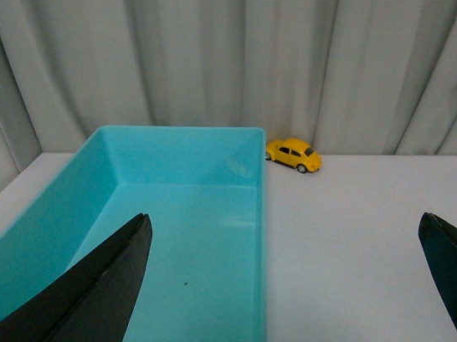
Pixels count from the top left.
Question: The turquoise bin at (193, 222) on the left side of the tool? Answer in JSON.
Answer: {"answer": true}

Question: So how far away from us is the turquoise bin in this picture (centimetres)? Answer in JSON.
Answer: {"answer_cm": 45.8}

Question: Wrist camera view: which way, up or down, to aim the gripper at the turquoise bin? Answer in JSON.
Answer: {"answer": "down"}

